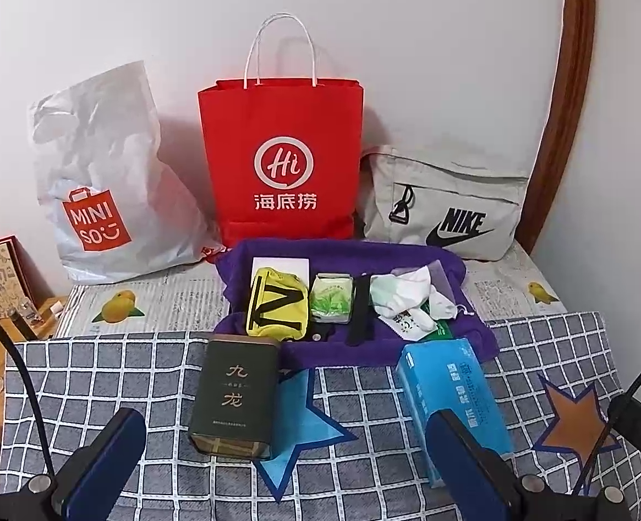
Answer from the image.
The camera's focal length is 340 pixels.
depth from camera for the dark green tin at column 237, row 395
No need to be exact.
Roughly 295 millimetres

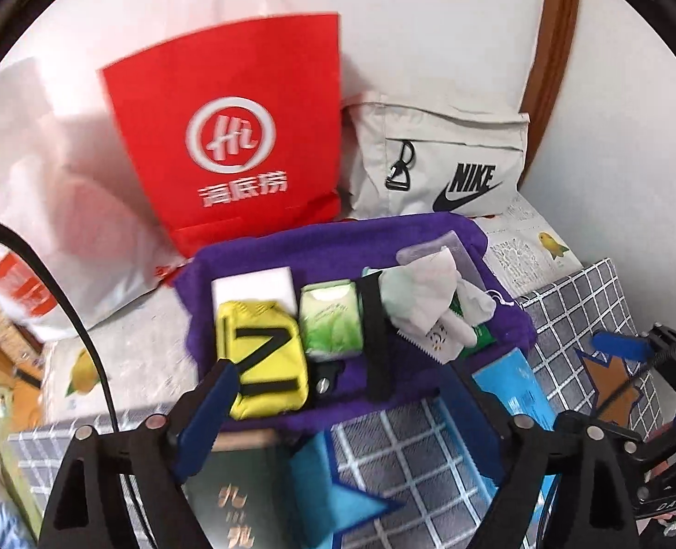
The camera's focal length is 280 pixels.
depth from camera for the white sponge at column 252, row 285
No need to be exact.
Roughly 273 millimetres

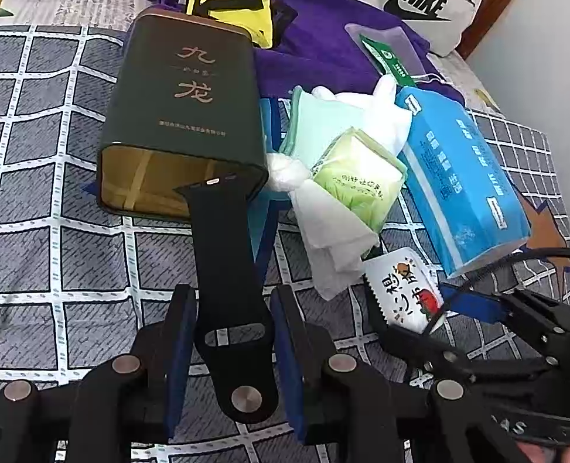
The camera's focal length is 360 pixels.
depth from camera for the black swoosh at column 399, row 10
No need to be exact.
Roughly 438 millimetres

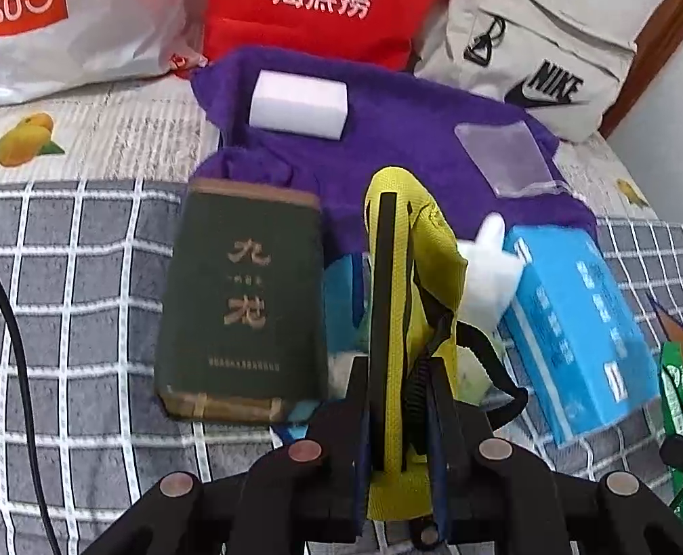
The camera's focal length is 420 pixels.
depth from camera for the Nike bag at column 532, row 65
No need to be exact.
Roughly 408 millimetres

